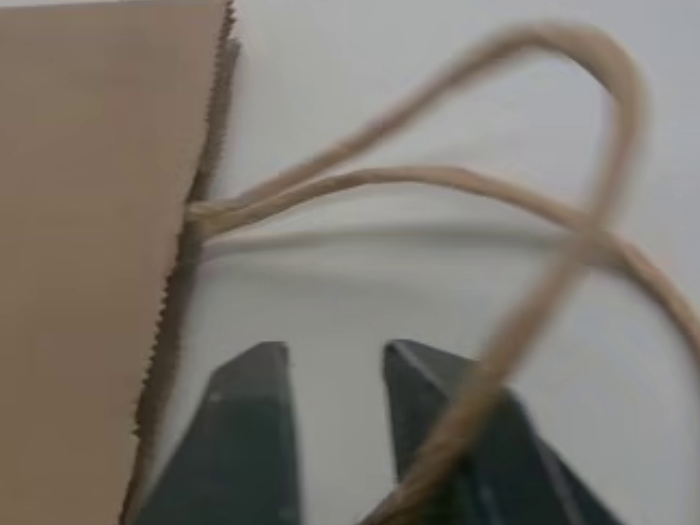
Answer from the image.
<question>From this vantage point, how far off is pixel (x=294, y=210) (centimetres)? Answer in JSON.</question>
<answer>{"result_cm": 15.4}</answer>
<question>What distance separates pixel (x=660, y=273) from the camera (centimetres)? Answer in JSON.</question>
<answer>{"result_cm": 12.6}</answer>
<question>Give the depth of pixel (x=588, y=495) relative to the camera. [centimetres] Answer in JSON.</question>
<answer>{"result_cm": 6.9}</answer>
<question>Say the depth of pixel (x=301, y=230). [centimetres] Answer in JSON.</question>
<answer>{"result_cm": 15.1}</answer>
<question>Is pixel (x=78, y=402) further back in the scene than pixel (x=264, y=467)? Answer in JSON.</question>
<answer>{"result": true}</answer>
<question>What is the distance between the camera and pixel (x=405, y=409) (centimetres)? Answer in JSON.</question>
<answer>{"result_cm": 8.3}</answer>
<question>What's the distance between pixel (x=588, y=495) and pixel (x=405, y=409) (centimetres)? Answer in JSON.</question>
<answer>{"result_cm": 2.0}</answer>
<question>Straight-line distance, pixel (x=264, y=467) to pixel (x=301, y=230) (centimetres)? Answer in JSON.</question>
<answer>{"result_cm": 8.7}</answer>
